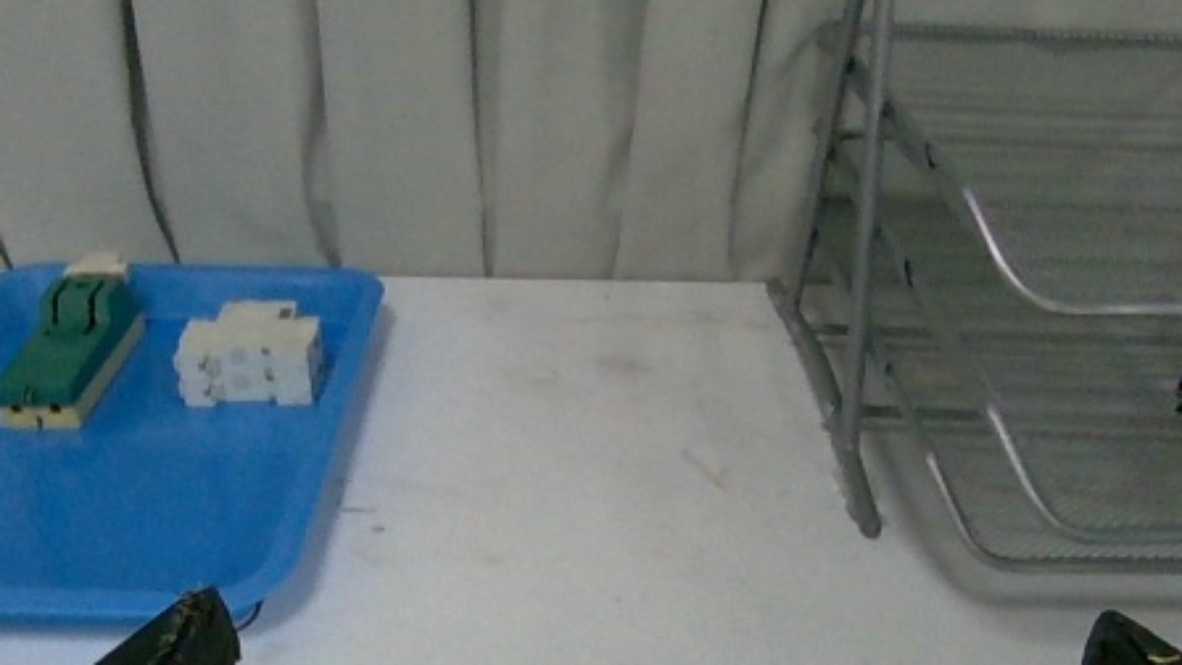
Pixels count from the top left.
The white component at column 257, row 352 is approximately 8.1 cm in width.
